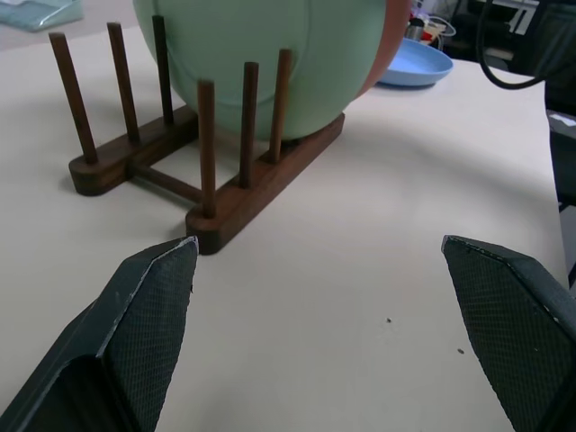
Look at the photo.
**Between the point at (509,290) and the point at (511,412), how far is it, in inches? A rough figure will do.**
1 in

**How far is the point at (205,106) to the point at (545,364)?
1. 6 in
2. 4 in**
1

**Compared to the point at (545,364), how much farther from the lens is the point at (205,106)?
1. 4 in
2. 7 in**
1

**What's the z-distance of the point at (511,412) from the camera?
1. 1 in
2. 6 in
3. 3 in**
3

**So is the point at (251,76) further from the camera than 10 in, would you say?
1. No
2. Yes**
1

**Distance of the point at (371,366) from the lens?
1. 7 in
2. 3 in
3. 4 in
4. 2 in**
1

